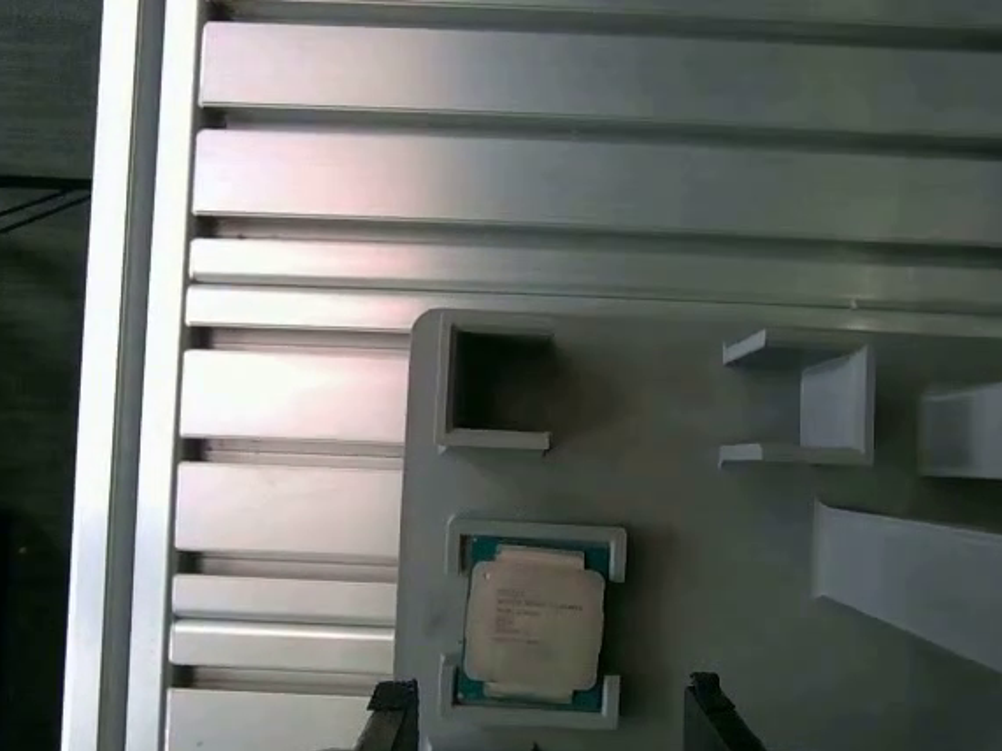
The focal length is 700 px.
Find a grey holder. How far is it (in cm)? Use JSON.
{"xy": [990, 430], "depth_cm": 20.6}
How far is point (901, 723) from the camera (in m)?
0.236
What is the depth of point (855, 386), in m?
0.203
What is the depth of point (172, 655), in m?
0.243
